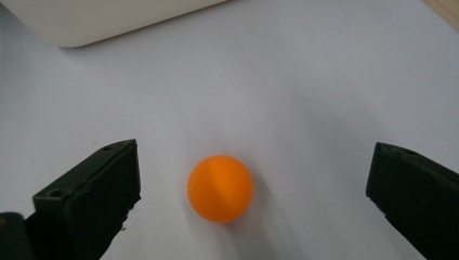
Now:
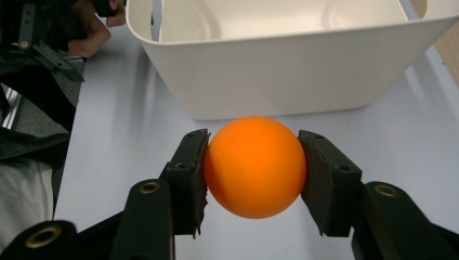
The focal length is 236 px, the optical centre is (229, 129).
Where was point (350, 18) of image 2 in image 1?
out of view
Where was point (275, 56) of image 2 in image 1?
out of view
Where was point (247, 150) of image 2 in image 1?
moved
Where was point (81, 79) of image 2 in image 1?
moved
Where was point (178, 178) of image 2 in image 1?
on the gripper
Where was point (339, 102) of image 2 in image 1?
out of view
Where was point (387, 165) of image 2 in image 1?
[317, 34]
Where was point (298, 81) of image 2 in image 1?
out of view
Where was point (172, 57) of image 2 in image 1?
out of view
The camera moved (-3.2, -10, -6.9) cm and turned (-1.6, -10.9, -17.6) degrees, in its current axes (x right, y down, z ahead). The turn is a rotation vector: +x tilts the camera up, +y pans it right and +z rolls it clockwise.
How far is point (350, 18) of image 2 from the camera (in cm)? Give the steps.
In image 1: out of view, so can't triangulate
Depth by eye ≈ 32.3 cm
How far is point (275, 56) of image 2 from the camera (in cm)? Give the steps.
In image 1: out of view, so can't triangulate
Depth by eye ≈ 18.2 cm
